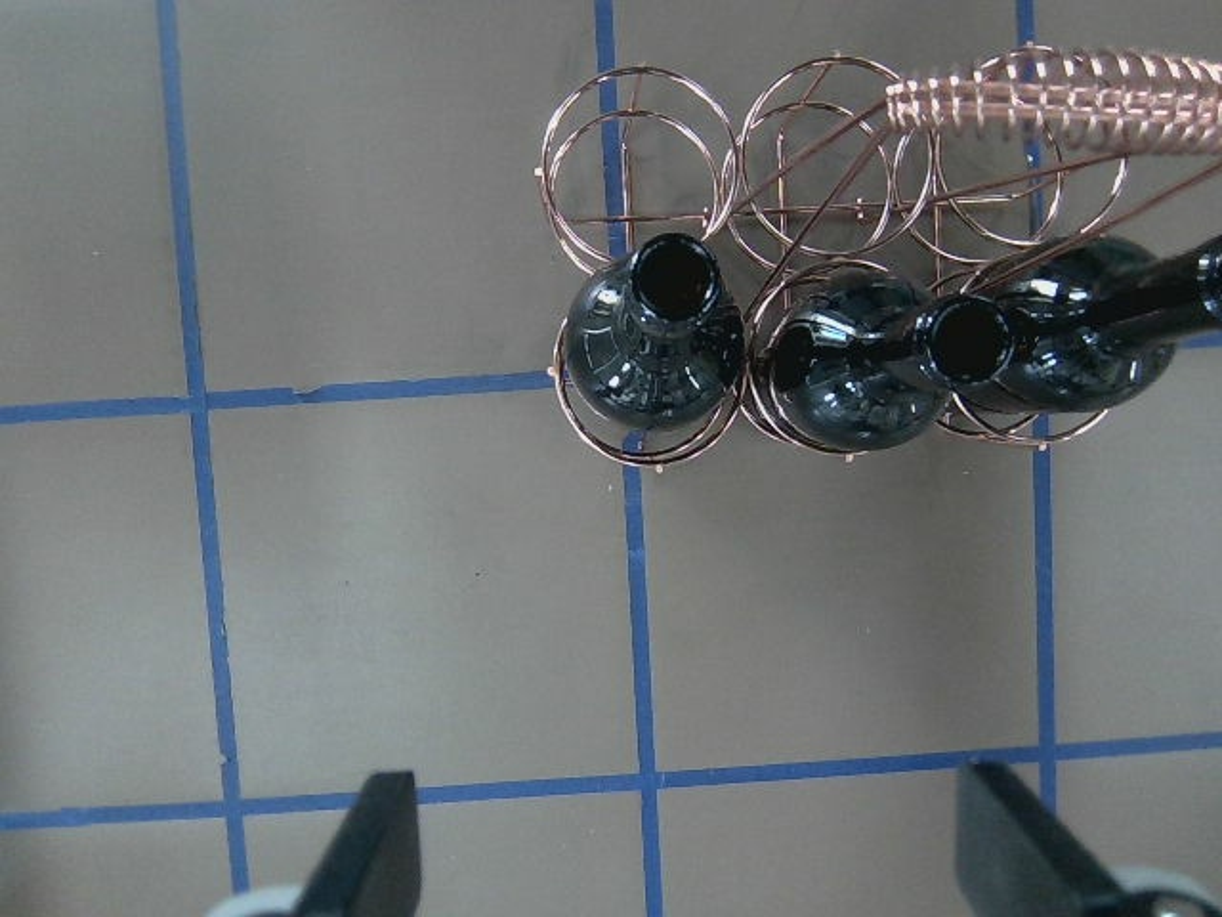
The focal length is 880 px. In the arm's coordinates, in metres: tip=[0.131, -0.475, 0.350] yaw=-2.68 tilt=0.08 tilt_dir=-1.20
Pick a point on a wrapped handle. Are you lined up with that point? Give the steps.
Wrapped handle: pixel (1070, 88)
Going straight down, the gripper lands at: (634, 549)
Offset right in the picture ≈ 0.084 m
Offset up in the picture ≈ 0.133 m
Picture right, in the arm's axes = (cos(yaw), sin(yaw)) = (cos(-2.68), sin(-2.68)) = (-0.895, -0.445)
Picture up, in the arm's axes = (-sin(yaw), cos(yaw)) = (0.445, -0.895)
Move = offset right · picture right + offset up · picture up = 0.084 · (-0.895, -0.445) + 0.133 · (0.445, -0.895) = (-0.016, -0.156) m
New position = tip + move = (0.131, -0.475) + (-0.016, -0.156) = (0.115, -0.631) m
Distance to move = √((-0.016)² + (-0.156)²) = 0.157 m
Lined up (within 0.02 m)? 0.157 ≥ 0.02, so no
